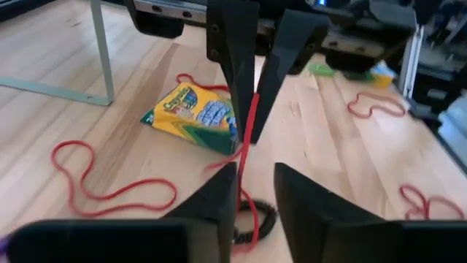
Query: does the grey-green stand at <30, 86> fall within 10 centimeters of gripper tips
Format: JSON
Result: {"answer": false}
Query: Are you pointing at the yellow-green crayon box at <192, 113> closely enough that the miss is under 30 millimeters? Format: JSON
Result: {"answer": false}
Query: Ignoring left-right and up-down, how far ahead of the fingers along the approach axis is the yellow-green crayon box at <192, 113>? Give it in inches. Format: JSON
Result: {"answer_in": 6.5}
